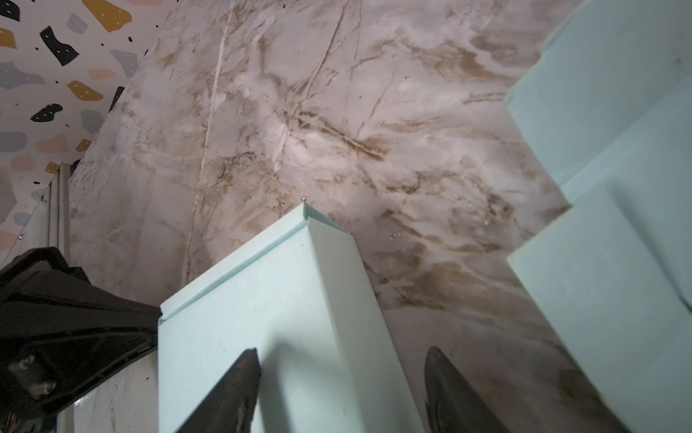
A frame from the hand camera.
Judging by eye, point (29, 18) is 0.351 m from the camera.
Straight-line distance, point (186, 225) to point (418, 281): 0.195 m.
The camera sees point (186, 225) at a depth of 0.221 m.
The distance from the camera to point (584, 262) is 0.077 m.
Point (418, 281) appears at a camera distance of 0.121 m.
The camera sees point (185, 46) at a depth of 0.319 m.
The camera is separated from point (419, 89) by 0.144 m.
